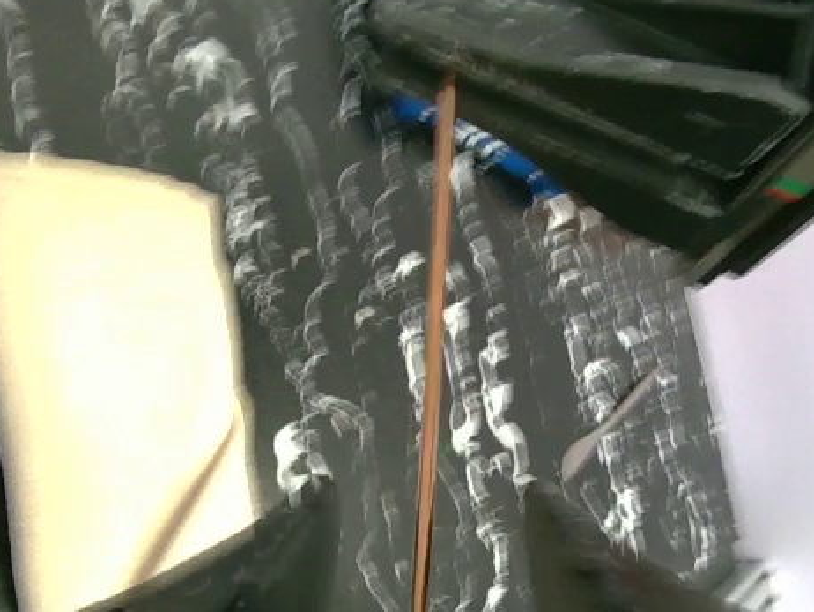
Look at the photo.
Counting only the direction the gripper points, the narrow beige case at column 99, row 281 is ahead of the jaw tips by 0.117m.
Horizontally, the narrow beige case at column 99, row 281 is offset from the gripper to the left.
